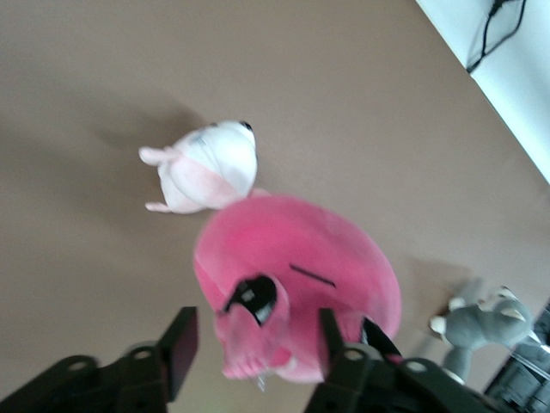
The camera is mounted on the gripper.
can see the pink toy = YES.
